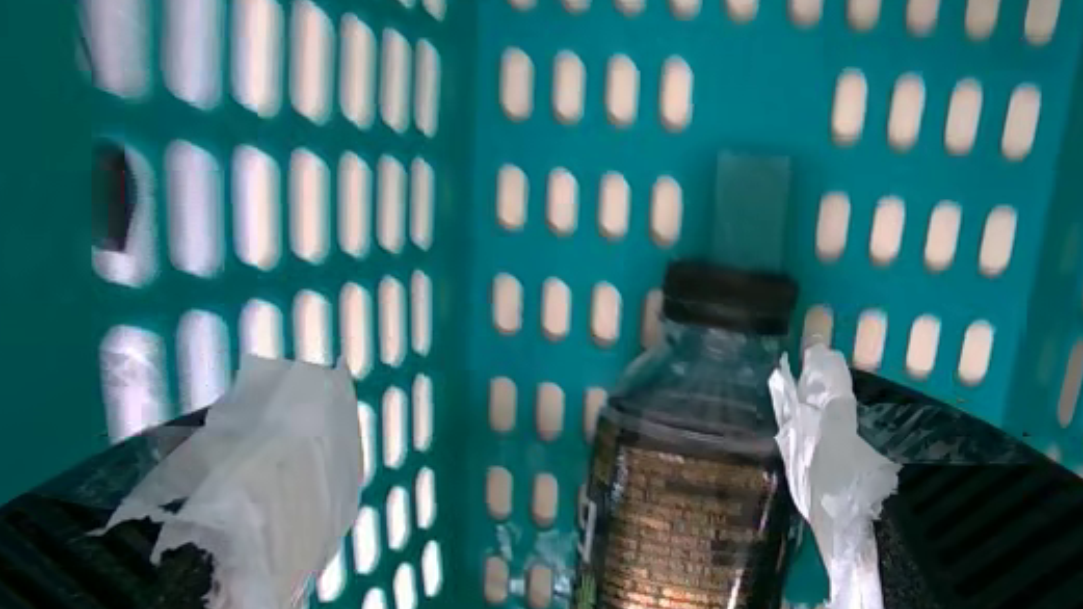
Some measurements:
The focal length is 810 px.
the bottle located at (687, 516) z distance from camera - 227 millimetres
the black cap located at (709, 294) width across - 17 millimetres
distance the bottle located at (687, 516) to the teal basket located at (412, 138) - 137 millimetres
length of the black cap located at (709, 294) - 38 millimetres
